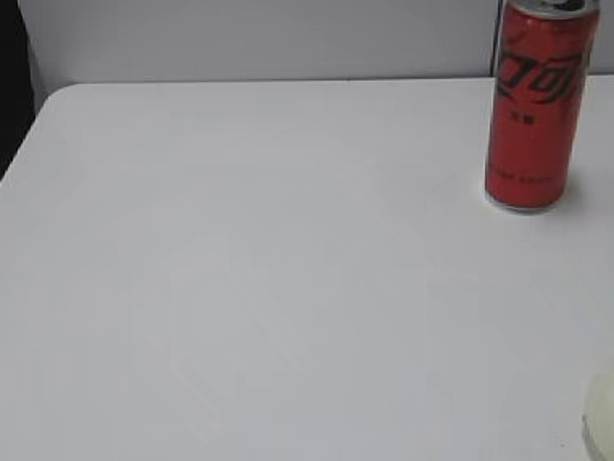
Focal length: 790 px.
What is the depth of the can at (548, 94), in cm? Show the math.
Real size ≈ 5.1 cm
Opposite edges: (495, 84), (580, 101)
Size in pixels = √((580 - 495)² + (101 - 84)²) = 87 px
Depth = focal length × real size / size in pixels = 790 × 5.1 / 87 = 46.3 cm
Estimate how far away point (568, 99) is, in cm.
46.9
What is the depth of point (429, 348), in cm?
44.2
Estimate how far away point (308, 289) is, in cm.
48.5
